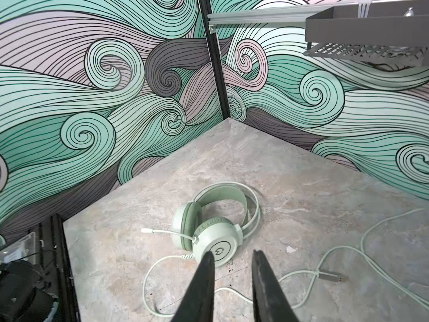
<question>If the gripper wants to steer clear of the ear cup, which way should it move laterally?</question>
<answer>Right</answer>
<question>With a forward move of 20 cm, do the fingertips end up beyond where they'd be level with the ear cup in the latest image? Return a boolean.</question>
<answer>False</answer>
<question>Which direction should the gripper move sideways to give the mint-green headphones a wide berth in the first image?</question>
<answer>Right</answer>
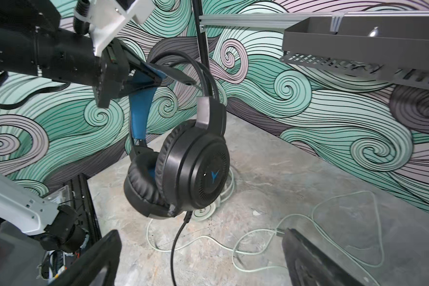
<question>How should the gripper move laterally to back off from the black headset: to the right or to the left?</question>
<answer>Right</answer>
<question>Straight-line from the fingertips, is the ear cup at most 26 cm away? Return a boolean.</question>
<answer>True</answer>
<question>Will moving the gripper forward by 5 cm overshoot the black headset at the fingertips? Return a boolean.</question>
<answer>False</answer>
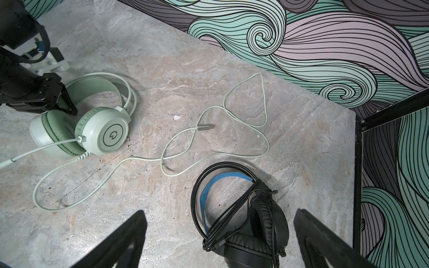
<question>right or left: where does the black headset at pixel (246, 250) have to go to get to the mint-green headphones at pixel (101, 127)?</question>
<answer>Left</answer>
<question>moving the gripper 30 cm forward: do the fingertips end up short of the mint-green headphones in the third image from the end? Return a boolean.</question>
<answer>False</answer>
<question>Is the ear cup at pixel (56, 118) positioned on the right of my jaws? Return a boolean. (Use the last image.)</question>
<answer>False</answer>
